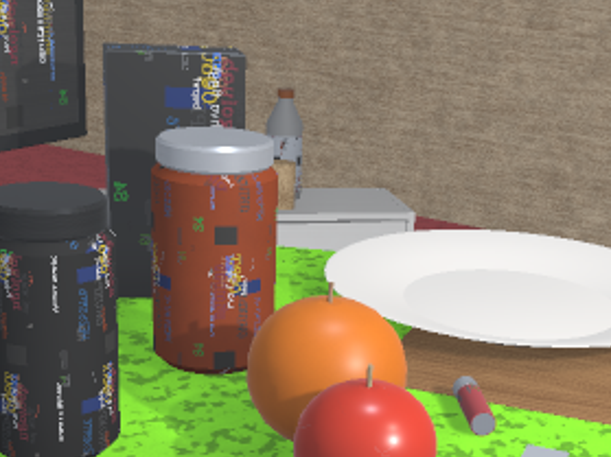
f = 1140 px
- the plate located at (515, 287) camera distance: 33 inches
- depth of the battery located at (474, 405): 24 inches
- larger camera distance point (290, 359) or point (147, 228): point (147, 228)
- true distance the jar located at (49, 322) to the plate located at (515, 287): 16 inches
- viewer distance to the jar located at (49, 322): 21 inches
